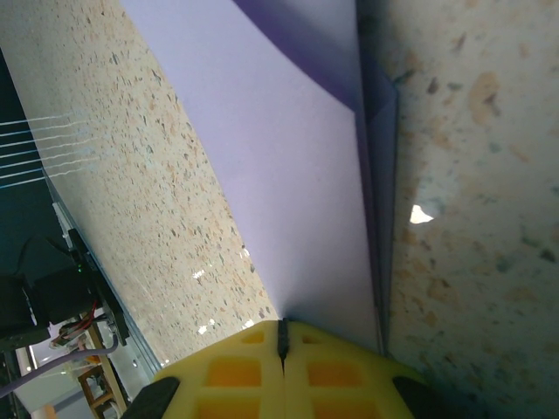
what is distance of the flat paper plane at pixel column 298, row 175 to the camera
Close to 0.068m.
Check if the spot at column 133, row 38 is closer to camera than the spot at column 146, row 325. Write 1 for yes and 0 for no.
1
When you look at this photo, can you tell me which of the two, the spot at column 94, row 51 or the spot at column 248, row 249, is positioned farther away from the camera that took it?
It's the spot at column 94, row 51.
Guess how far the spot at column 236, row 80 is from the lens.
I'd say 0.073m.
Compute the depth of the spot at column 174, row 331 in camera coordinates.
It's about 0.213m away.
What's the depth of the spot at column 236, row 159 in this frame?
Close to 0.084m.
